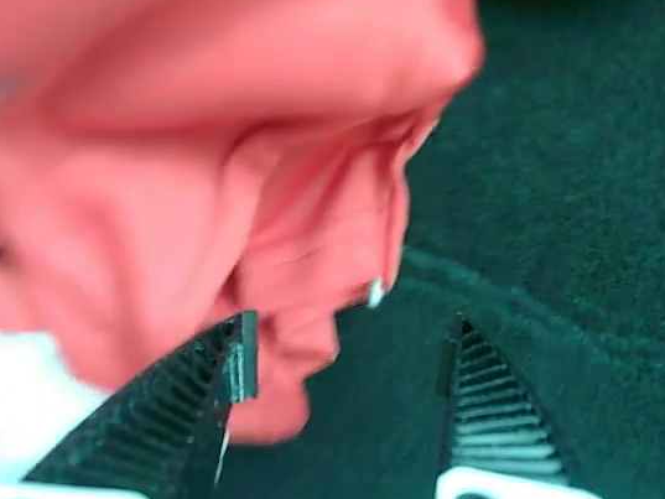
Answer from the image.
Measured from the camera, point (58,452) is 3.1in away.
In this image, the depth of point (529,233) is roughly 5.7in.
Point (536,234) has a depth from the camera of 5.7in.
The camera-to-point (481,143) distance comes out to 5.5in.
